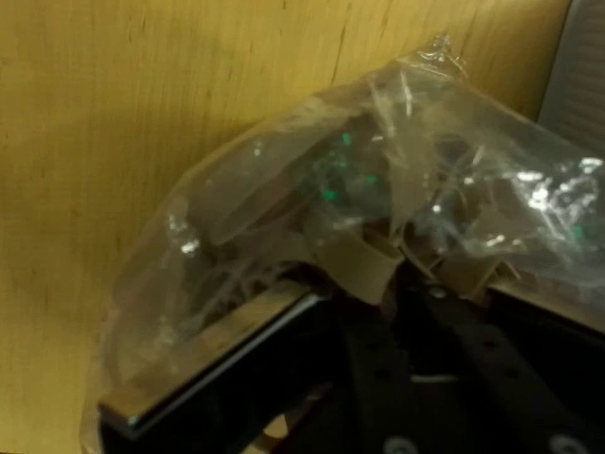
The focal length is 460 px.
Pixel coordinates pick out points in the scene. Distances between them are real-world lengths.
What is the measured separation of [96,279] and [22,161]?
0.084 metres

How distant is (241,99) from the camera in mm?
252

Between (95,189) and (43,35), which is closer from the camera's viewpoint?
(43,35)

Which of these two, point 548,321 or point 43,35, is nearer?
point 548,321

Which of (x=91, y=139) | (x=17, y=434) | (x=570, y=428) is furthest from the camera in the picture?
(x=17, y=434)

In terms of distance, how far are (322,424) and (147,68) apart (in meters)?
0.214

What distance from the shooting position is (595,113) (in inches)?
8.44

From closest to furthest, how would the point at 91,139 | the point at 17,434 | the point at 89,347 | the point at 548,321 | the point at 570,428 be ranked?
1. the point at 570,428
2. the point at 548,321
3. the point at 91,139
4. the point at 89,347
5. the point at 17,434

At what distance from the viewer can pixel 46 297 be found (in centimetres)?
30.1

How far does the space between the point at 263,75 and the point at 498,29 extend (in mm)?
123

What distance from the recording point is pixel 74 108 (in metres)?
0.251

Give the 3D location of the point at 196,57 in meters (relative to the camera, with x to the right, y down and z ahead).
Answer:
(-0.055, -0.089, 0.242)

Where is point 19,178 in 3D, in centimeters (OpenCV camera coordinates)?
(-16.6, -2.8, 26.7)

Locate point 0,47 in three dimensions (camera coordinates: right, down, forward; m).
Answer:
(-0.157, -0.093, 0.237)

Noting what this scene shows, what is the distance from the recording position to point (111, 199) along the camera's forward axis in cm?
27.4

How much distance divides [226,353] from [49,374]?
0.290 metres

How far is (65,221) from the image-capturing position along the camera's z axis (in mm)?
279

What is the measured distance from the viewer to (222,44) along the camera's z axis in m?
0.239

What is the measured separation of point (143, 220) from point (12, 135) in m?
0.084

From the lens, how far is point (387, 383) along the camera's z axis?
0.091 m

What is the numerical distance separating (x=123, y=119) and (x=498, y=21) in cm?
20.4

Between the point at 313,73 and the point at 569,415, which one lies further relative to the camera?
the point at 313,73

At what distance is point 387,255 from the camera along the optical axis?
134 mm
